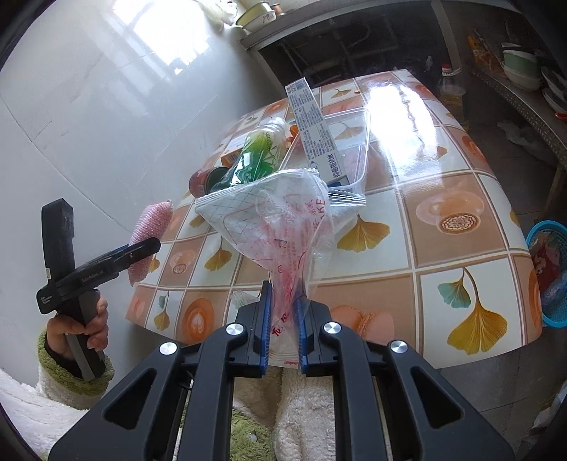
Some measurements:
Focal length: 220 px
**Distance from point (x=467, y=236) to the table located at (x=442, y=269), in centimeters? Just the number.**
4.0

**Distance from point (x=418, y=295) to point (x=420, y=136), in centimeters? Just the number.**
21.5

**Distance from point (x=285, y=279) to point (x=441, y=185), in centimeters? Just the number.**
19.5

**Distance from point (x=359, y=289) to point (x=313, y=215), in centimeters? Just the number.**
10.2

